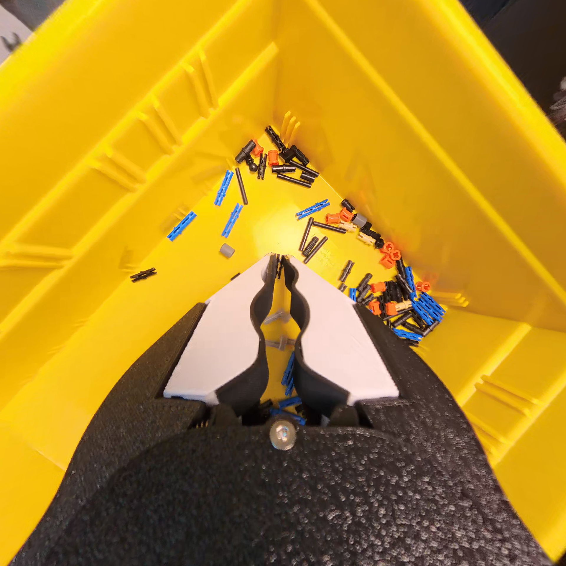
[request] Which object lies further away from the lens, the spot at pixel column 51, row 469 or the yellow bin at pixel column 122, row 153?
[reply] I think the spot at pixel column 51, row 469.
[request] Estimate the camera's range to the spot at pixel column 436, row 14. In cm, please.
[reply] Around 6.5 cm.
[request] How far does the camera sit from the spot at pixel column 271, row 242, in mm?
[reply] The camera is 163 mm from the spot at pixel column 271, row 242.
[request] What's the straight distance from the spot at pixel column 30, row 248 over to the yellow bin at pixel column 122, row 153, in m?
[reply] roughly 0.048 m
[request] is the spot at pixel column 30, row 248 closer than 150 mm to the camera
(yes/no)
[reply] Yes.
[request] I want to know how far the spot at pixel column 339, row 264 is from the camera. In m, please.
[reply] Approximately 0.169 m.
